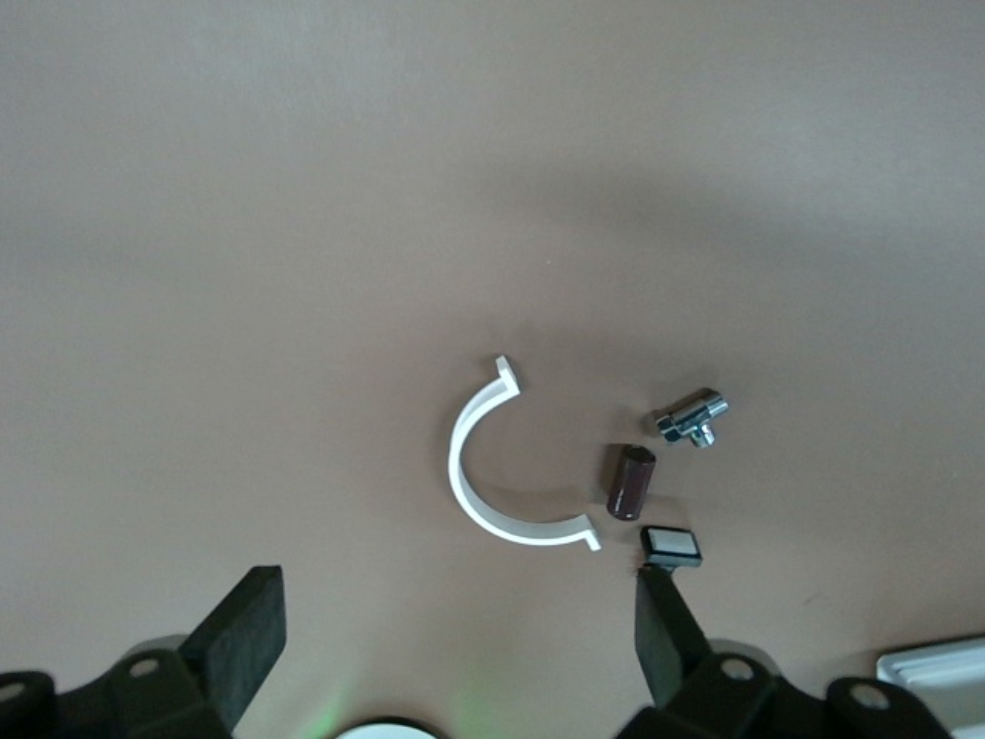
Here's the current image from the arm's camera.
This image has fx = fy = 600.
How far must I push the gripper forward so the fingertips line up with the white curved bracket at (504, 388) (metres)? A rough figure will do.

0.31 m

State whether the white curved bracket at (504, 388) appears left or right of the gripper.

Right

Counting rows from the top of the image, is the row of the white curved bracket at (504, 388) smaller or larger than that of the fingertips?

Smaller

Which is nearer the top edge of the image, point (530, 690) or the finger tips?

The finger tips

